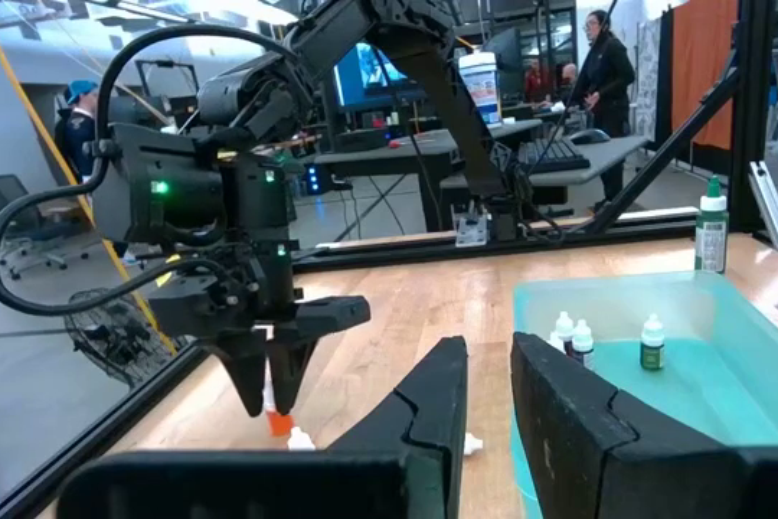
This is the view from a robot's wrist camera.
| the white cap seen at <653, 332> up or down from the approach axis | Down. |
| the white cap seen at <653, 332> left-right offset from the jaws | Right by 6.7in. |
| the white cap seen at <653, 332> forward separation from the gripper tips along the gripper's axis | 10.1in. |
